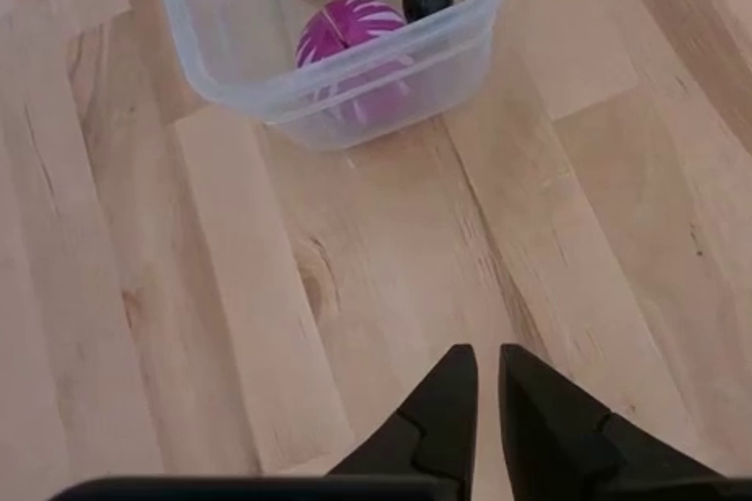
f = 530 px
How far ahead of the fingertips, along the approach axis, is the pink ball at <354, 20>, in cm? It's 15.2 cm.
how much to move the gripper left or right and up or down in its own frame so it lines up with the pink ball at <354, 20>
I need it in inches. You'd move 2.0 in left and 3.1 in up.
